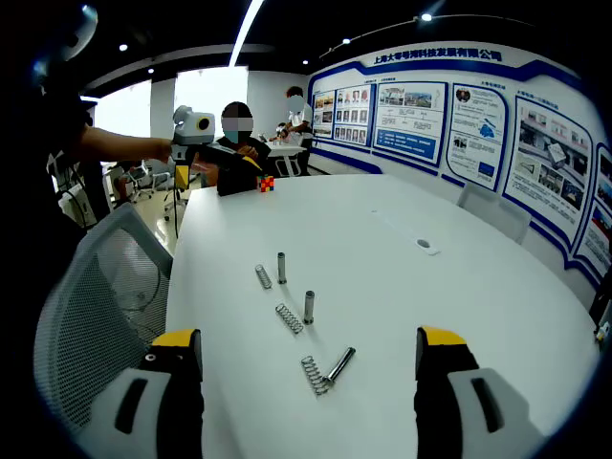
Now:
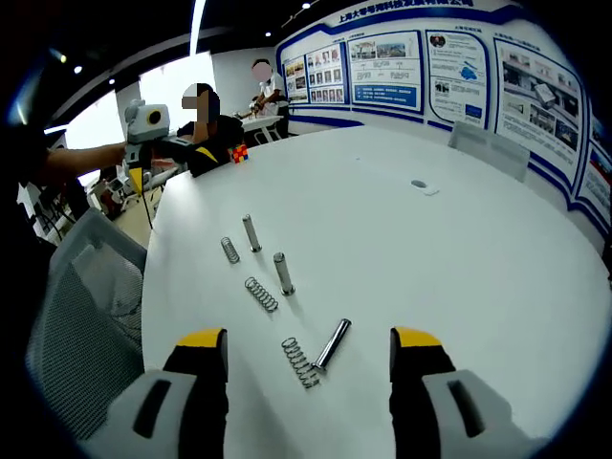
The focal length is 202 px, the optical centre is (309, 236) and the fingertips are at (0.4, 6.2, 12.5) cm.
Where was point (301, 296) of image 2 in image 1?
[319, 326]
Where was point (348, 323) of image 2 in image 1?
[353, 351]
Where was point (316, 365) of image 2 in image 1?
[327, 378]
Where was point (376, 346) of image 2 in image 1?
[377, 370]
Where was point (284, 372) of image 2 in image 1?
[301, 382]
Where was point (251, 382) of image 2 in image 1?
[272, 387]
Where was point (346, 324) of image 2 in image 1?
[352, 351]
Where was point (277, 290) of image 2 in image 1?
[300, 318]
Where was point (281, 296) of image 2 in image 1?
[303, 324]
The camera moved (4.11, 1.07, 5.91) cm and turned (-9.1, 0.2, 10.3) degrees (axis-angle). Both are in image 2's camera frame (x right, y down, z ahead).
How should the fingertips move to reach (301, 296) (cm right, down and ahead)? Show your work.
Match in image 1: (319, 326)
Lens distortion: too large to triangulate
Estimated depth ≈ 22.2 cm
Right of the camera ≈ -0.9 cm
Down from the camera ≈ 6.9 cm
From the fingertips = (right, down, depth) - fingertips = (-0.9, 6.9, 22.2) - (0.4, 6.2, 12.5) = (-1.3, 0.7, 9.7) cm
Would the fingertips close on that exact spot? no
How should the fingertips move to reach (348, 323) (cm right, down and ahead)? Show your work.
Match in image 1: (353, 351)
Lens distortion: too large to triangulate
Estimated depth ≈ 18.4 cm
Right of the camera ≈ 3.8 cm
Down from the camera ≈ 8.6 cm
From the fingertips = (right, down, depth) - fingertips = (3.8, 8.6, 18.4) - (0.4, 6.2, 12.5) = (3.4, 2.4, 5.9) cm
Would the fingertips close on that exact spot? no
